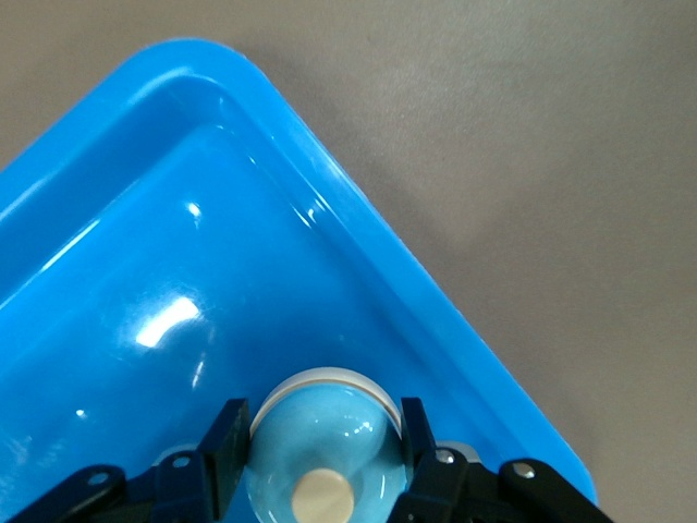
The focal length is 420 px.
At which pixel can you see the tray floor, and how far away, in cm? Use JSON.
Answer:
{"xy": [163, 218], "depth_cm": 18.6}

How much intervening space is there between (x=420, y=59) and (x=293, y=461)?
0.550ft

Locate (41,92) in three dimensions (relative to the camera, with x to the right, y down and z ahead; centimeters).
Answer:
(-13.6, -7.6, 18.4)

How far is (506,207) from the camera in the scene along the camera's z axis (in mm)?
188

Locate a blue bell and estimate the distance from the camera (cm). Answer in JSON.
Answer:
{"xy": [316, 447], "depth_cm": 13.5}

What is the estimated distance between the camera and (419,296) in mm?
160

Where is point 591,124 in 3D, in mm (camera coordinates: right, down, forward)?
(107, -61, 185)

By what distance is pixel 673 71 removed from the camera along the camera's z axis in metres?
0.183

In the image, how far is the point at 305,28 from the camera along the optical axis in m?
0.182

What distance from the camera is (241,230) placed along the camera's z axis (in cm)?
18.7

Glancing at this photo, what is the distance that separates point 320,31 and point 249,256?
0.338 feet

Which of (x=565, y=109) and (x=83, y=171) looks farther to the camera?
(x=565, y=109)

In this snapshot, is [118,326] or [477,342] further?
[118,326]

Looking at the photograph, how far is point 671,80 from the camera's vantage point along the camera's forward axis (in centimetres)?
18.3

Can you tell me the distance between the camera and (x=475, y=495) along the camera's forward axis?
10.4 centimetres

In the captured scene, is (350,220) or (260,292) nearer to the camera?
(350,220)

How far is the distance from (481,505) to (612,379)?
0.426 feet

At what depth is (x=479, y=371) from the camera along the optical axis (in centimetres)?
16.3

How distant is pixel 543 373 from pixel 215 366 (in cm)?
15.2
